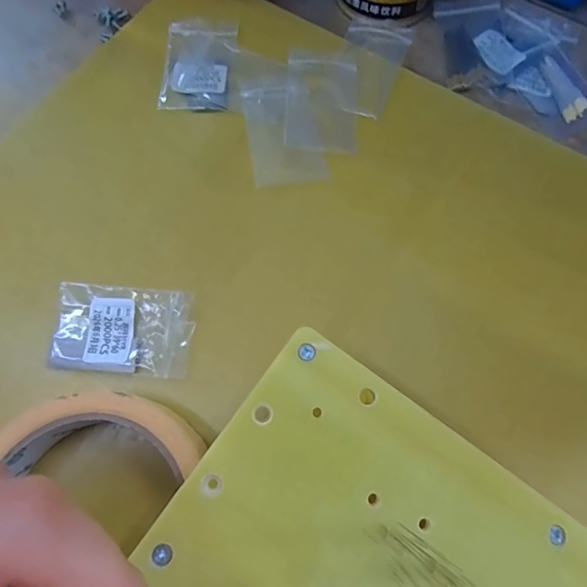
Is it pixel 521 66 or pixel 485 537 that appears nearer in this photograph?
pixel 485 537

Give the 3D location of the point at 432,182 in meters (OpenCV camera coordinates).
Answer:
(0.073, -0.058, 0.221)

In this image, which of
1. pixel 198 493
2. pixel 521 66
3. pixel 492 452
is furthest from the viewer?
pixel 521 66

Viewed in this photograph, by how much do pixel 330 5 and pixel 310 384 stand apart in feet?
0.82

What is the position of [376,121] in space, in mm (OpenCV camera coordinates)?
(46, -94, 230)

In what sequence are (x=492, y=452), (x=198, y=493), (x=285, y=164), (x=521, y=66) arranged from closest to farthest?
1. (x=198, y=493)
2. (x=492, y=452)
3. (x=285, y=164)
4. (x=521, y=66)

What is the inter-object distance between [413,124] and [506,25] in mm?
94

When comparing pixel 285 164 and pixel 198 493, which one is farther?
pixel 285 164

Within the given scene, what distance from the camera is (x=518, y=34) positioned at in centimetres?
24.9

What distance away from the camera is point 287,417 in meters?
0.13

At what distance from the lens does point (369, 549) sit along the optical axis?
11.9 cm

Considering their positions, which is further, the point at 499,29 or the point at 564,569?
the point at 499,29

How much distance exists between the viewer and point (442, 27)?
25.3cm

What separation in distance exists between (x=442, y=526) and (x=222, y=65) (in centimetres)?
24.6

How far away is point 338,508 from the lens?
0.12m

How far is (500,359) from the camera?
0.629 feet

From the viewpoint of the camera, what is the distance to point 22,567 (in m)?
0.07

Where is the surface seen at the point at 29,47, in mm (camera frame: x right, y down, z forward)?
(-162, -151, 260)

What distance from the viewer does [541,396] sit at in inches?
7.33

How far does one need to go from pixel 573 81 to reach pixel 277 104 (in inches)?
6.69

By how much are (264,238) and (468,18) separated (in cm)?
18.9

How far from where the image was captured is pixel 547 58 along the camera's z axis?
24.5 cm

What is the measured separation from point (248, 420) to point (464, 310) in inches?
4.77
